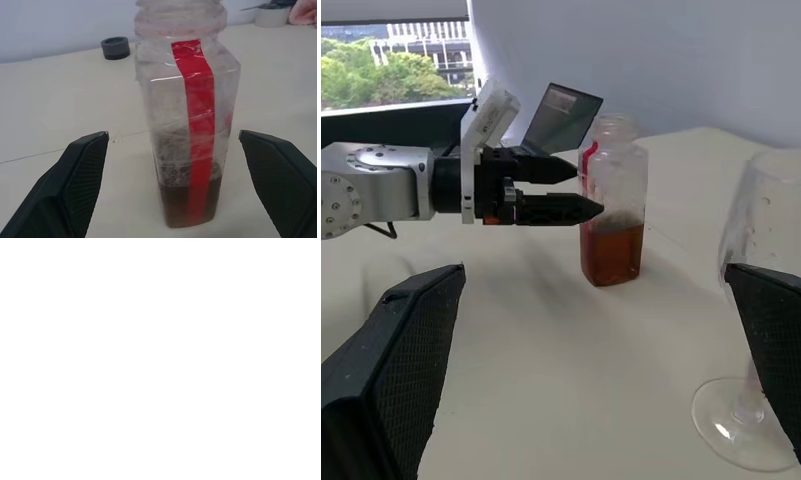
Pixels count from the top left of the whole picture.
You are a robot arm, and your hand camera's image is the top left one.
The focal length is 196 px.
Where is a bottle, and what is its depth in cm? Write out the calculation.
Position in the image: (188, 124)
Opposite edges: (146, 114), (233, 113)
Size in the image = √((233 − 146)² + (114 − 113)²) = 87 px
Actual size ≈ 4.3 cm
Depth = focal length × actual size ÷ size in the image = 196 × 4.3 ÷ 87 = 9.7 cm
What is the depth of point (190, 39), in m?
0.093
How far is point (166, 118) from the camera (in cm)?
9.4
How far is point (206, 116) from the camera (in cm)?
9.3
